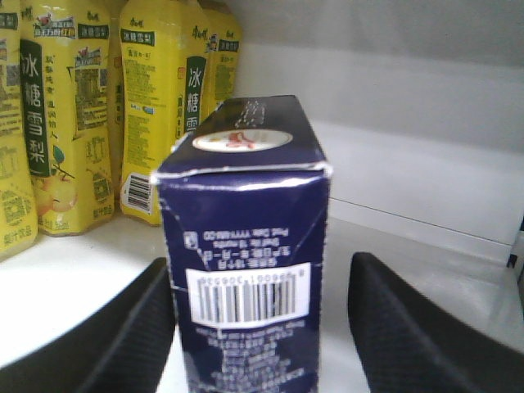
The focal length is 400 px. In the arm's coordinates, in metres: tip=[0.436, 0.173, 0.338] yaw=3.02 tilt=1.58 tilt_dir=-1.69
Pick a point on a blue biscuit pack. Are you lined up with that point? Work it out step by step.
Blue biscuit pack: at (242, 184)
Going straight down, the gripper lands at: (262, 286)
Error right in the image ≈ -0.007 m
Error up in the image ≈ -0.013 m (as if seen from straight overhead; perspective puts the point's pixel above the landing spot)
Image right, in the arm's axes = (cos(yaw), sin(yaw)) = (cos(3.02), sin(3.02)) = (-0.993, 0.121)
Image up, in the arm's axes = (-sin(yaw), cos(yaw)) = (-0.121, -0.993)
Move = error right · image right + error up · image up = -0.007 · (-0.993, 0.121) + (-0.013) · (-0.121, -0.993) = (0.009, 0.012) m
Target = tip + move = (0.436, 0.173) + (0.009, 0.012) = (0.445, 0.185) m
Length of the move = √(0.009² + 0.012²) = 0.015 m
Lined up (within 0.02 m)? 0.015 < 0.02, so yes
